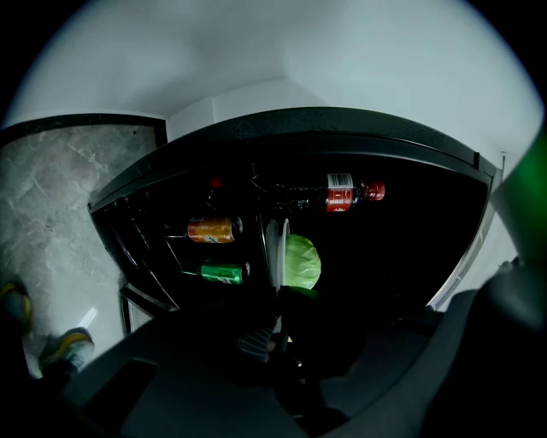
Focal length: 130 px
- Find a cola bottle. Give the pixel, then the depth in mm. Return JSON.
- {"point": [345, 192], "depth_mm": 128}
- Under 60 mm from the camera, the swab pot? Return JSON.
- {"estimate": null}
